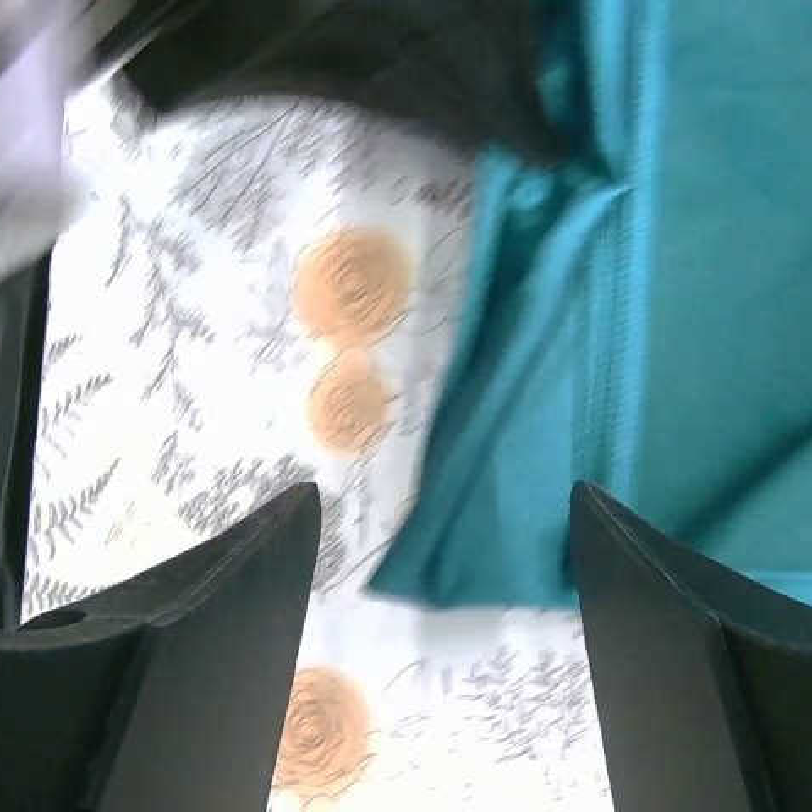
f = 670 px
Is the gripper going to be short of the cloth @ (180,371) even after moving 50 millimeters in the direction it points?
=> Yep
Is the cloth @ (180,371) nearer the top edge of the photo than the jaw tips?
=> Yep.
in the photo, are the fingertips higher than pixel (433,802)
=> Yep.
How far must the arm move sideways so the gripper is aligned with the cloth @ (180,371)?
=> Roughly 3.6 inches left.
